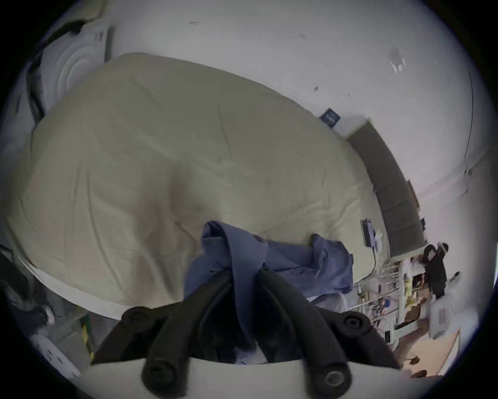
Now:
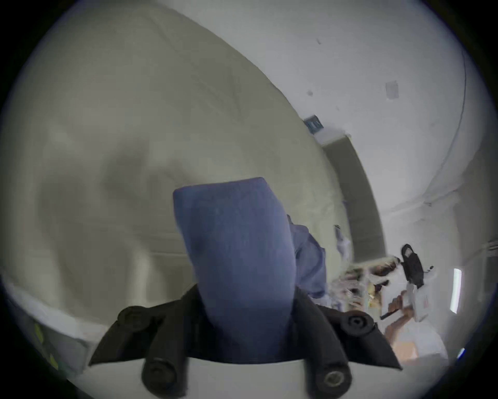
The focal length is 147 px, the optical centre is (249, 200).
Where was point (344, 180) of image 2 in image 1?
[373, 168]
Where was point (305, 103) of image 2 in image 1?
[315, 98]
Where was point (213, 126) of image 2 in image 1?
[200, 170]
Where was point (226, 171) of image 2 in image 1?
[213, 203]
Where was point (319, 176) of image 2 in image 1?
[338, 172]
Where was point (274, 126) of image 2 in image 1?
[269, 141]
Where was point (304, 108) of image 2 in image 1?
[316, 105]
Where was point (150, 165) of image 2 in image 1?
[159, 212]
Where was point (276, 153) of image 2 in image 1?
[270, 169]
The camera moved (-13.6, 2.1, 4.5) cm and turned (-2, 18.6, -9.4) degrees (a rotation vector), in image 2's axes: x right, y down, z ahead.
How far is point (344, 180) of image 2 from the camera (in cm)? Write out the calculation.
In image 1: (373, 168)
Lens distortion: too large to triangulate
Depth ≈ 109.3 cm
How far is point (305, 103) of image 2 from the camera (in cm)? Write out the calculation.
In image 1: (315, 98)
Lens distortion: too large to triangulate
Depth ≈ 98.0 cm
